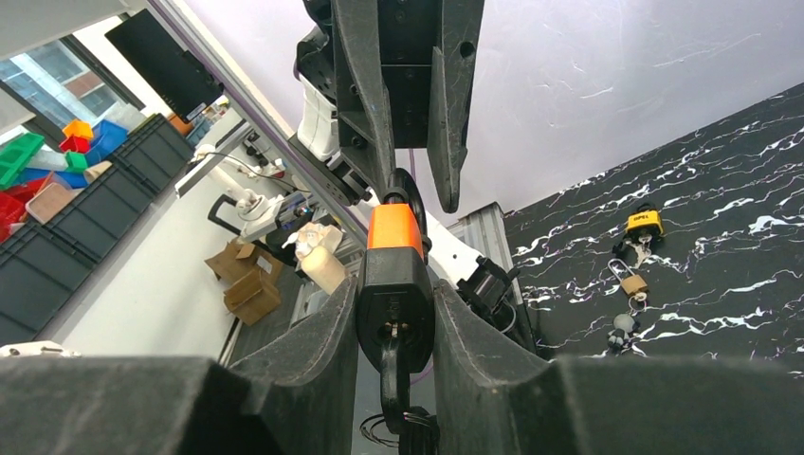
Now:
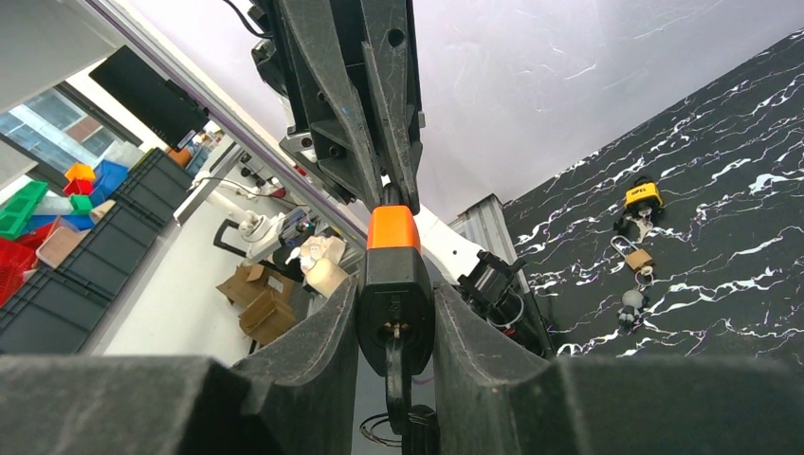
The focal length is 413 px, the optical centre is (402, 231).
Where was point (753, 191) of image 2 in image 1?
[752, 231]
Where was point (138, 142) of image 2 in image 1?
[141, 106]
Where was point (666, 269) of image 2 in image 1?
[659, 297]
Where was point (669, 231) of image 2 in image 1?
[667, 261]
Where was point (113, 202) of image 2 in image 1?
[109, 163]
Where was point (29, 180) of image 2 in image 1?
[25, 131]
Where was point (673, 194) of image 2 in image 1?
[674, 225]
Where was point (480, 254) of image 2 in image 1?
[479, 260]
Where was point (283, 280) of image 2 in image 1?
[272, 261]
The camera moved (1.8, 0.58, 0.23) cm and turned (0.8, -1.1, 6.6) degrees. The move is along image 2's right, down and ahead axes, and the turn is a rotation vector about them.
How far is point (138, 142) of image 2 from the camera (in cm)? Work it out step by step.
Match in image 1: (141, 106)
Lens distortion: small
With the camera's turn undone = (141, 106) rotated by (-0.8, 1.1, -6.6) degrees = (141, 144)
Disparity in x = 141 - 138 = 3 px, too small to triangulate
Depth ≈ 299.1 cm
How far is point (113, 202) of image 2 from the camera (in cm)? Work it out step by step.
Match in image 1: (109, 163)
Lens distortion: small
With the camera's turn undone = (109, 163) rotated by (-0.8, 1.1, -6.6) degrees = (116, 203)
Disparity in x = 116 - 113 = 3 px, too small to triangulate
Depth ≈ 236.5 cm
